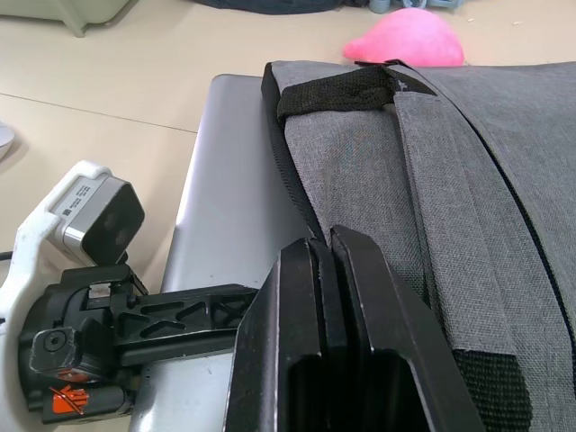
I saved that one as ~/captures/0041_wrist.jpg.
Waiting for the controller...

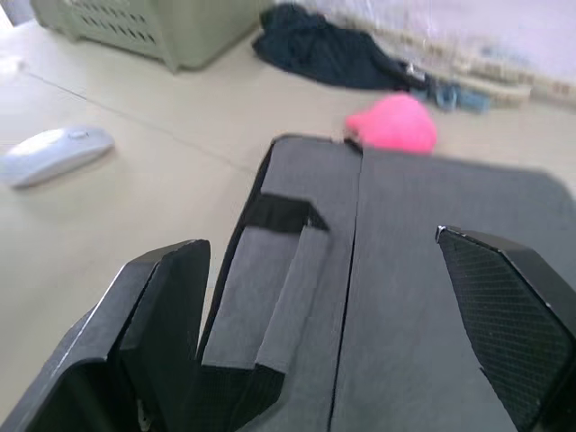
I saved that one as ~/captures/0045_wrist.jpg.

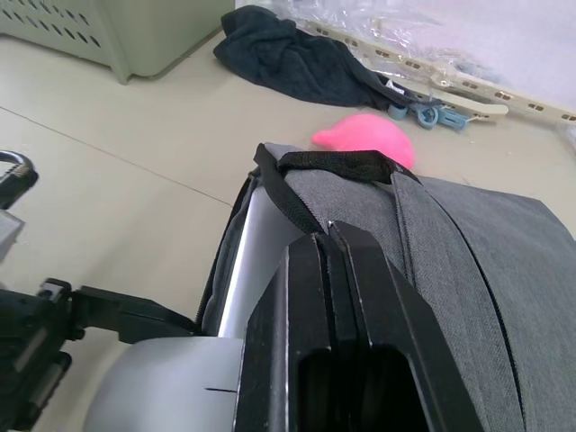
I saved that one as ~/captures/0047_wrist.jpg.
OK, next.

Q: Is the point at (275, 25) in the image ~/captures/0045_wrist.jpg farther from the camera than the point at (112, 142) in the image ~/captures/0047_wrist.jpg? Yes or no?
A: Yes
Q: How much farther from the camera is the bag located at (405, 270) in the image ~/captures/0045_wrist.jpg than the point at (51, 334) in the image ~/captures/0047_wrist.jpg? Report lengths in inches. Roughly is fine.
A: 4 in
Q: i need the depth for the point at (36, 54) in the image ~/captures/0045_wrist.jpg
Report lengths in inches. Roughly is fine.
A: 21 in
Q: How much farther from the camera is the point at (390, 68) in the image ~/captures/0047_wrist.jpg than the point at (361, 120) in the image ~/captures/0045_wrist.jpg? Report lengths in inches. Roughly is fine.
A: 3 in
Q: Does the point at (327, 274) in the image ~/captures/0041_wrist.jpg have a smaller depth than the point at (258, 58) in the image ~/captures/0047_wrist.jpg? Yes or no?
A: Yes
